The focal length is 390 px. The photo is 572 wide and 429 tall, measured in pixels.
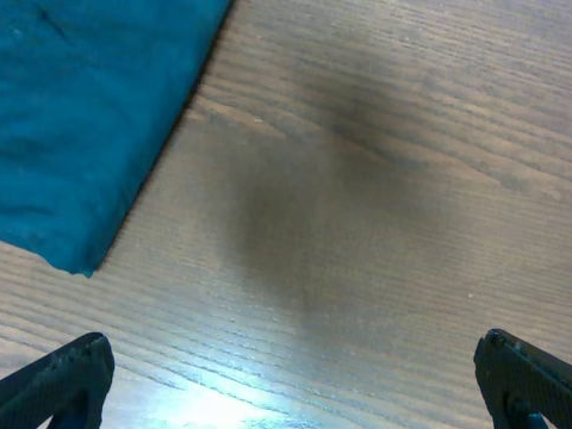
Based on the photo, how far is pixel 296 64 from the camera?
296 millimetres

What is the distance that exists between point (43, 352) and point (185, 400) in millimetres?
96

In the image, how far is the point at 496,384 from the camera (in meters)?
0.086

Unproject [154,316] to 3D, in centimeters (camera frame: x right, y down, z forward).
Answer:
(-8.5, 6.6, 25.3)

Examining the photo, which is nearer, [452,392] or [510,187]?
[452,392]

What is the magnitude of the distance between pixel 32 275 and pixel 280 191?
0.570ft

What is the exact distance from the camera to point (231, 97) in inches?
11.36

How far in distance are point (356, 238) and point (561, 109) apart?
0.193 metres

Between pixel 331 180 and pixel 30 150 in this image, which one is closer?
pixel 30 150

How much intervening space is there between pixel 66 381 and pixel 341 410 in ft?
0.668

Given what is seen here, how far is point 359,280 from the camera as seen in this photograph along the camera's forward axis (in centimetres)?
26.0

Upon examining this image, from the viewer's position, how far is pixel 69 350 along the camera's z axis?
0.081 metres

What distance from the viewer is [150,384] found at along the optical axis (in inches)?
9.60

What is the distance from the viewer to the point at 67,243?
0.225 metres

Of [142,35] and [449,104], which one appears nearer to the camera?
[142,35]

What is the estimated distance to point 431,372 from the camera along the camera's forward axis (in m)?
0.248

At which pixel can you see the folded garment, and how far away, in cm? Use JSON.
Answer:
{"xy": [67, 131], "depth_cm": 23.5}

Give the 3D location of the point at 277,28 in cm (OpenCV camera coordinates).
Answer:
(-0.7, -14.6, 30.2)
